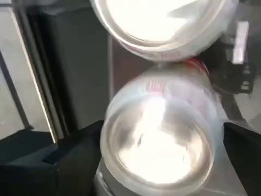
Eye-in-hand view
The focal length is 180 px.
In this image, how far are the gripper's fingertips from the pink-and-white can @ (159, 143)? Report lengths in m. 0.028 metres away.
